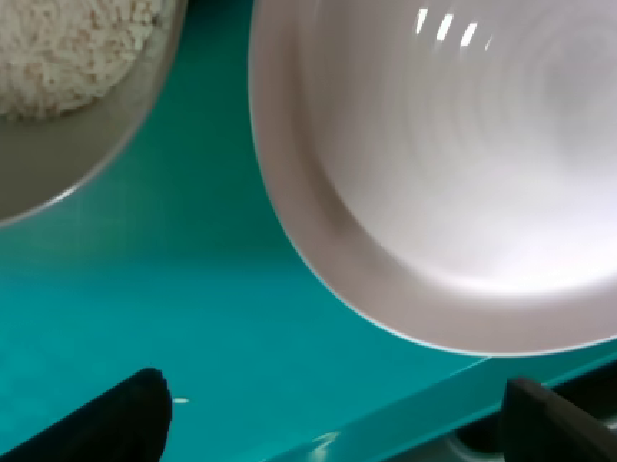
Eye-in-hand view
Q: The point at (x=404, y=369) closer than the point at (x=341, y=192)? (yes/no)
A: no
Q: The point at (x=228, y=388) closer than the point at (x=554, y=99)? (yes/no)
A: no
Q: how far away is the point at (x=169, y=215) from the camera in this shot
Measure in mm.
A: 149
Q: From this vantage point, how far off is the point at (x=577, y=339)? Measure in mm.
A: 161
